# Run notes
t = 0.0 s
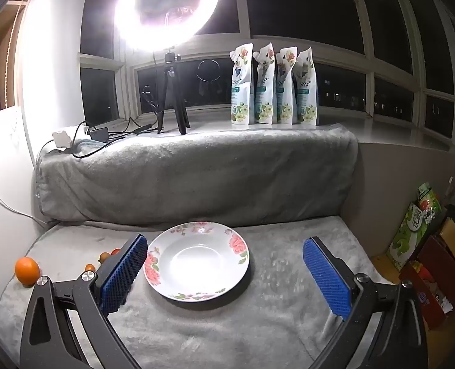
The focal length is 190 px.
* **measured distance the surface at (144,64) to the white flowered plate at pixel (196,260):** 108.1 cm
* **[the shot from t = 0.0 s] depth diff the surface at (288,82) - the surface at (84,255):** 11.3 cm
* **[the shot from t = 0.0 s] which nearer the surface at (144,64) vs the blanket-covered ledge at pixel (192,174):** the blanket-covered ledge at pixel (192,174)
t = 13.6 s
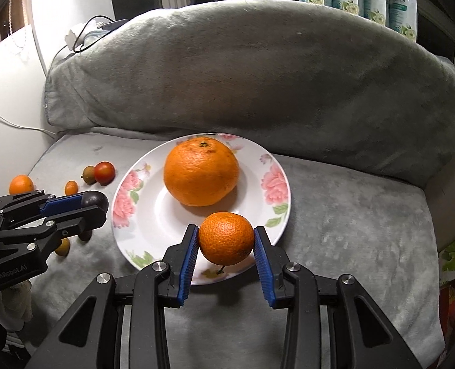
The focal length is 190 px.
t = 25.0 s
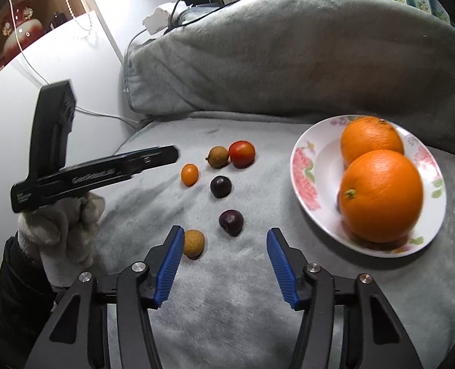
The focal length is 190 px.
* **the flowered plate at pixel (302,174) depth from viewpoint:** 16.8 cm
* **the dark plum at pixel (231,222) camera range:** 17.1 cm
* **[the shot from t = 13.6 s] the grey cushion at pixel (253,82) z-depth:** 17.8 cm
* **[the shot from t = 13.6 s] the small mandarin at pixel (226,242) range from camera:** 10.2 cm
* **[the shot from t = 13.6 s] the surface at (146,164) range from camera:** 21.2 cm
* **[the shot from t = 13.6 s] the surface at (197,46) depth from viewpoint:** 15.8 cm
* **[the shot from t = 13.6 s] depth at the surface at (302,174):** 21.6 cm
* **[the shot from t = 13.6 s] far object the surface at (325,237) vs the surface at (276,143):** the surface at (276,143)
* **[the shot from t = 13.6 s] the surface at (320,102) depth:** 17.3 cm
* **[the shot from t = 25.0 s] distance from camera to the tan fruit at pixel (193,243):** 16.7 cm
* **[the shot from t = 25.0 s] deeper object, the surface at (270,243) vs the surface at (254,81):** the surface at (254,81)
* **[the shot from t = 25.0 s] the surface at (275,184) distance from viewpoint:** 20.2 cm
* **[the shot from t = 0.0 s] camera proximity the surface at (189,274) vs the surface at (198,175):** the surface at (189,274)
